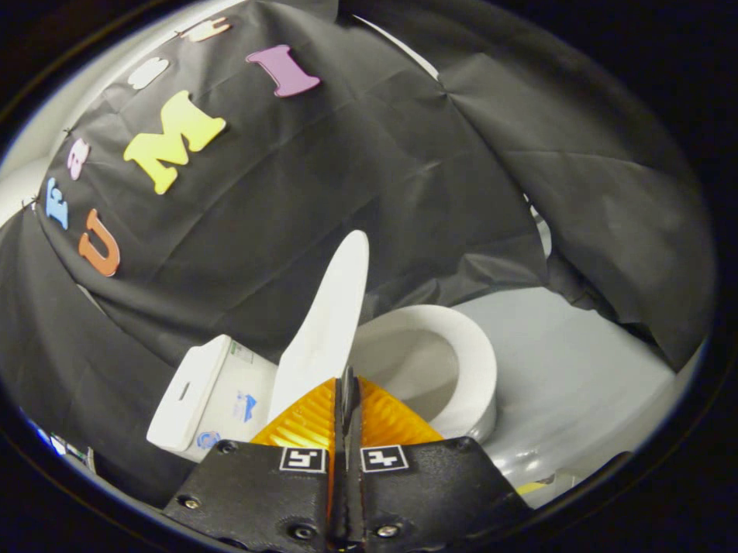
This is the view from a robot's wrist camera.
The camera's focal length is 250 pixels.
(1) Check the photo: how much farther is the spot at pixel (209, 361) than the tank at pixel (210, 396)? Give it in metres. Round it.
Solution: 0.08 metres.
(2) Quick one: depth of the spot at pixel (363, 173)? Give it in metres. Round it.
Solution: 0.80 metres.
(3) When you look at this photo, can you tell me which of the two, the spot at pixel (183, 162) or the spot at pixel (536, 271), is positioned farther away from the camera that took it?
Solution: The spot at pixel (536, 271).
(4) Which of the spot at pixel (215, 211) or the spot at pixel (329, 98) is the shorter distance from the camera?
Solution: The spot at pixel (329, 98).
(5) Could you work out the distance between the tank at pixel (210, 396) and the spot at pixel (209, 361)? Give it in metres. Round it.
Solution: 0.11 metres.
